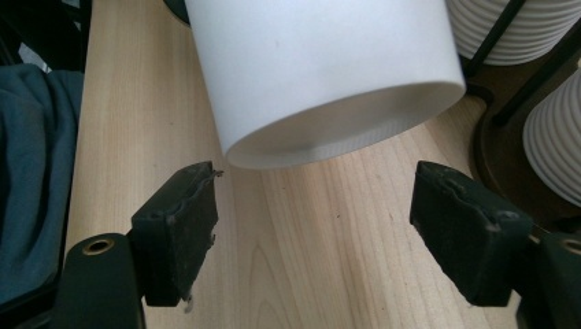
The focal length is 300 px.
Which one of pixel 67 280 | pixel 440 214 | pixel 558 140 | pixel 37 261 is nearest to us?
pixel 67 280

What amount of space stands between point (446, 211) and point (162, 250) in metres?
0.073

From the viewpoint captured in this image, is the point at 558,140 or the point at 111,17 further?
the point at 111,17

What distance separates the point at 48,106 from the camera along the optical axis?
0.828 ft

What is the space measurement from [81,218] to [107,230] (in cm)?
2.3

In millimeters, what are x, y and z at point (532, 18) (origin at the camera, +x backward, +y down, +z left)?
(-154, -77, -127)

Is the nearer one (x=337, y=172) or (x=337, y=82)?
(x=337, y=82)

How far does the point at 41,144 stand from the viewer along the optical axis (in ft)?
0.661

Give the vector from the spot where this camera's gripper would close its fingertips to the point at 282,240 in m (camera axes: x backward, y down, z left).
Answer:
(-0.065, 0.037, 0.013)

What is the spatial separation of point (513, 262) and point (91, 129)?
0.265m

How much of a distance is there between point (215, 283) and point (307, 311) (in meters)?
0.055

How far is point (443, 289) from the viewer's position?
15.7cm

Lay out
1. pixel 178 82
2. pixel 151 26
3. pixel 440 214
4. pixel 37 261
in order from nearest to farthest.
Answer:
1. pixel 440 214
2. pixel 37 261
3. pixel 178 82
4. pixel 151 26

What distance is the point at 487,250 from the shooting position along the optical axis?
0.066 m

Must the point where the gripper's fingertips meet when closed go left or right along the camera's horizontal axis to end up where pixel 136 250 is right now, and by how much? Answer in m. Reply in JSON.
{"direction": "left", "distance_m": 0.043}

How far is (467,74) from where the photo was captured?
0.186 meters

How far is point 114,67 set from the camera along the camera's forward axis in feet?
0.822

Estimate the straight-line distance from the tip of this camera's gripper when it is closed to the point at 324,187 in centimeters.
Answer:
7.6

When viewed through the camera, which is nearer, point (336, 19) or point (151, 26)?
point (336, 19)

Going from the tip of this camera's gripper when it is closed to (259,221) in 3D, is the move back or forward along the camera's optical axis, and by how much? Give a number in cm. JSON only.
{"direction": "forward", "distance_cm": 7.2}

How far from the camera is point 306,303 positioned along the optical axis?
0.535 ft

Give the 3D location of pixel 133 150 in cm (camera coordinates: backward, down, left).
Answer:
(-21.6, -1.1, 11.4)

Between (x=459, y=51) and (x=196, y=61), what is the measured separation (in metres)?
0.192

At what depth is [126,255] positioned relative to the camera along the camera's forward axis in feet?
0.201

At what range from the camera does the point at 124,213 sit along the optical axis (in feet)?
0.651

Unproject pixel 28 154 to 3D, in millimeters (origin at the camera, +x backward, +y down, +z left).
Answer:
(-191, -7, 169)
